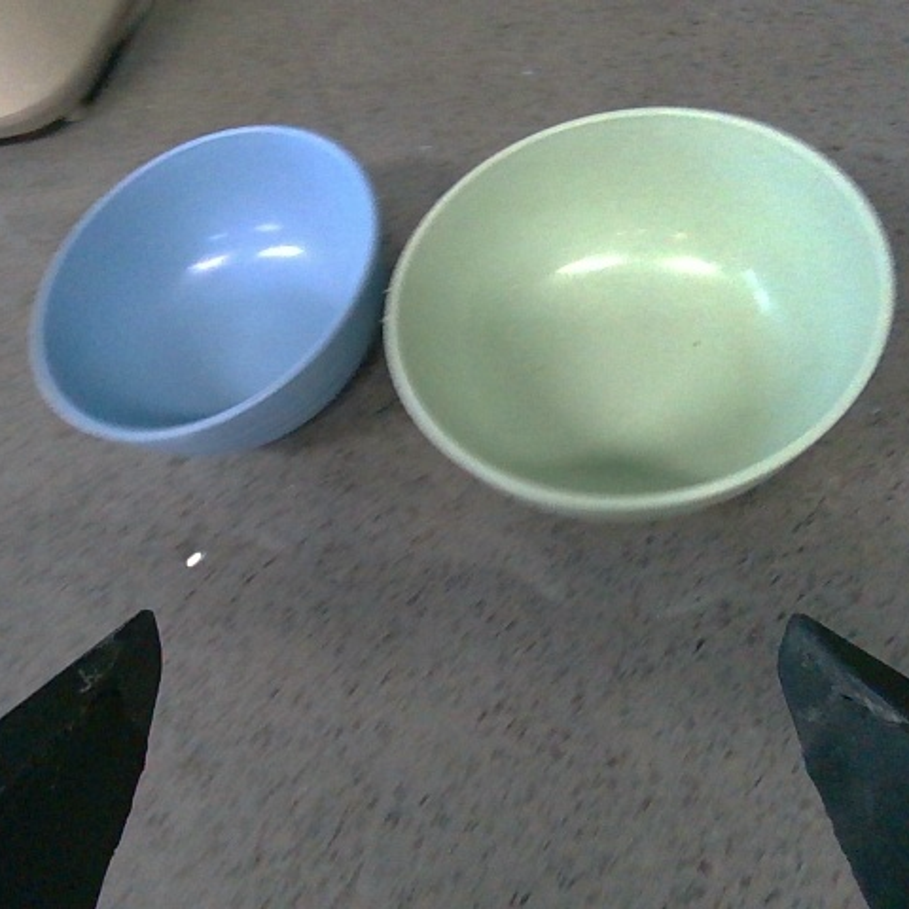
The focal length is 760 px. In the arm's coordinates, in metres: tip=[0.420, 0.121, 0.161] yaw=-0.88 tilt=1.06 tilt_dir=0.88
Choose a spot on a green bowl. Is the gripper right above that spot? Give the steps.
Green bowl: pixel (641, 307)
Going straight down, the gripper lands at: (567, 764)
Error right in the picture ≈ 0.041 m
Error up in the picture ≈ 0.147 m
Picture right, in the arm's axes = (cos(yaw), sin(yaw)) = (cos(-0.88), sin(-0.88)) = (0.637, -0.771)
Picture up, in the arm's axes = (-sin(yaw), cos(yaw)) = (0.771, 0.637)
Move = error right * picture right + error up * picture up = 0.041 * (0.637, -0.771) + 0.147 * (0.771, 0.637) = (0.139, 0.062) m
Goal = tip + move = (0.420, 0.121) + (0.139, 0.062) = (0.559, 0.183) m
Length of the move = sqrt(0.139^2 + 0.062^2) = 0.152 m
Lined up (within 0.02 m)? 0.152 >= 0.02, so no
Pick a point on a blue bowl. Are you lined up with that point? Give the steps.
Blue bowl: pixel (207, 313)
Going straight down, the gripper lands at: (567, 764)
Error right in the picture ≈ -0.128 m
Error up in the picture ≈ 0.177 m
Picture right, in the arm's axes = (cos(yaw), sin(yaw)) = (cos(-0.88), sin(-0.88)) = (0.637, -0.771)
Picture up, in the arm's axes = (-sin(yaw), cos(yaw)) = (0.771, 0.637)
Move = error right * picture right + error up * picture up = -0.128 * (0.637, -0.771) + 0.177 * (0.771, 0.637) = (0.055, 0.211) m
Goal = tip + move = (0.420, 0.121) + (0.055, 0.211) = (0.475, 0.332) m
Length of the move = sqrt(0.055^2 + 0.211^2) = 0.218 m
Lined up (within 0.02 m)? 0.218 >= 0.02, so no
